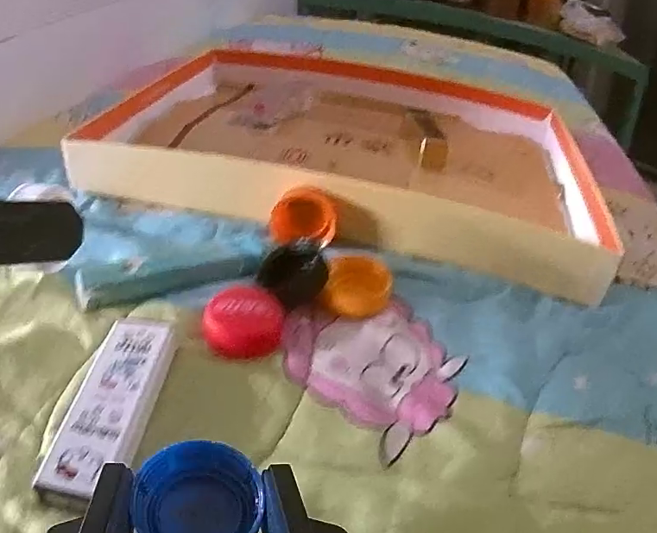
What's the camera depth reading for the blue bottle cap at <198, 515>?
Approximately 10.4 cm.
Quick one: point <456, 209> nearer the lens than the flat white printed box at <108, 411>?
Nope
Depth of point <200, 283> from the viewer?
22.2 cm.
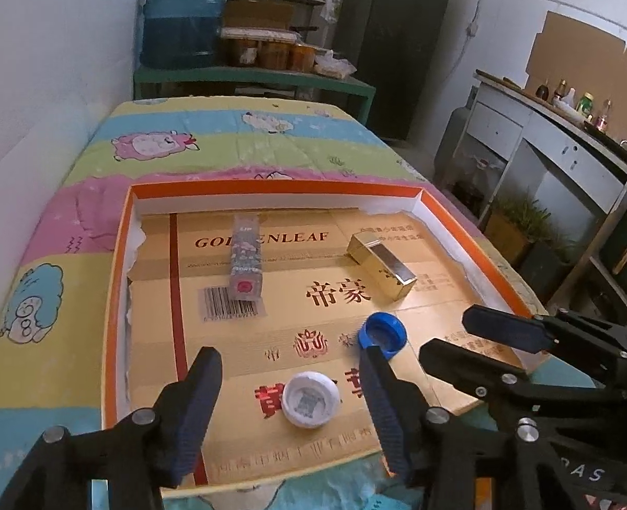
What's the camera depth reading for the cartoon quilt at <98, 198>?
Approximately 25.8 cm.
Quick one: point <380, 419> nearer the lens than the shallow orange-rimmed cardboard tray at <115, 282>?
Yep
Depth of point <100, 235> from the viewer?
22.3 cm.
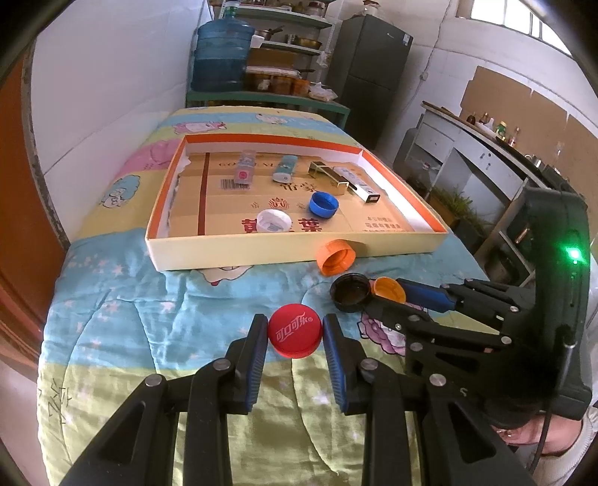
What's the camera depth reading for the quilt at <150, 318>?
Approximately 12.7 cm.
Quick one: the box at <262, 251> nearer the lens than the red cap at <295, 331>?
Nope
Depth of point <456, 156> from the viewer?
103.4 cm.
